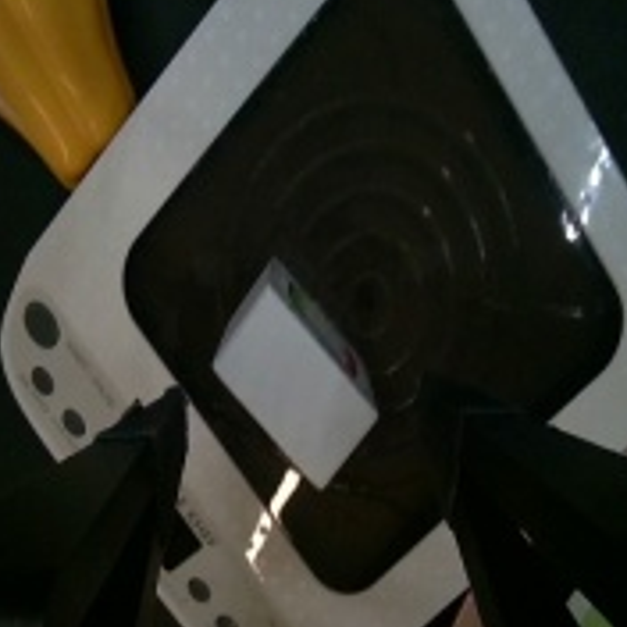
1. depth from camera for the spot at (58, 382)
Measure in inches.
The camera is 8.2 in from the spot at (58, 382).
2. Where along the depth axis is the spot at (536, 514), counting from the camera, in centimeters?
The spot at (536, 514) sits about 9.3 cm away.
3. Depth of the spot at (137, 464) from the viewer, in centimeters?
The depth is 10.5 cm.
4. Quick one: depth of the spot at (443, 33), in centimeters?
Roughly 18.3 cm.
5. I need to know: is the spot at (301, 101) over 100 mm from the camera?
yes
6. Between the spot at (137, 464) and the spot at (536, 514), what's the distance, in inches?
Roughly 2.8 in.
